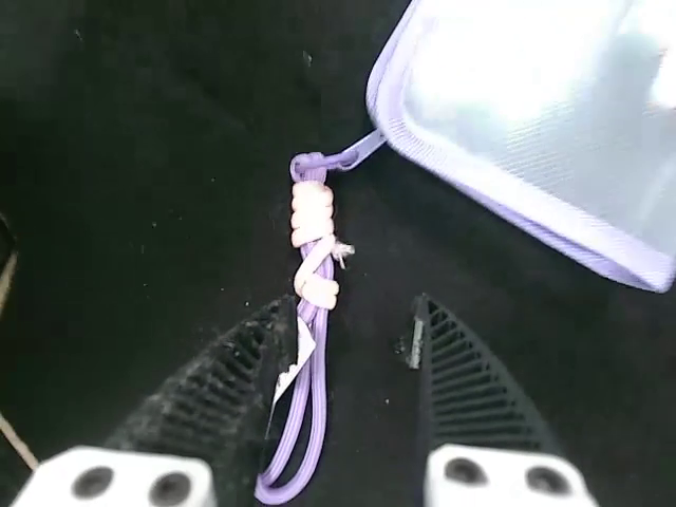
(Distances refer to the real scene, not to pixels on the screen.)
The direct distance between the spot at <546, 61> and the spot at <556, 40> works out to 0.8 cm.
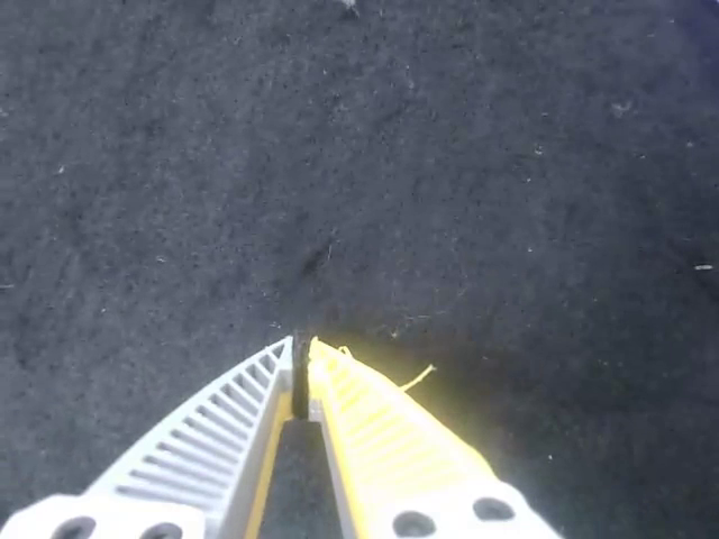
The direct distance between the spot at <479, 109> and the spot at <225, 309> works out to 8.7 cm.
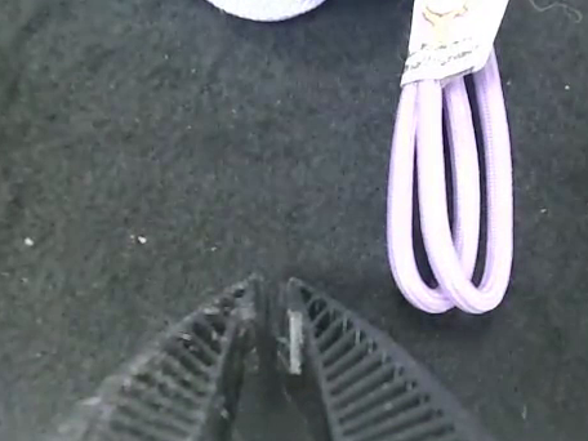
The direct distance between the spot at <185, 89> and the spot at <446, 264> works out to 7.9 cm.
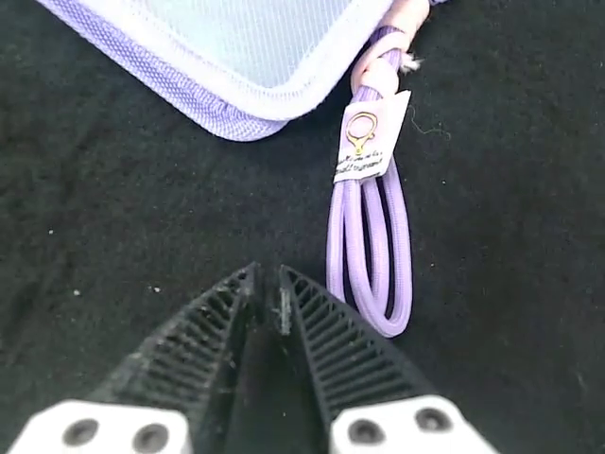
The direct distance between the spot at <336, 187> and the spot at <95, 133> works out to 8.7 cm.
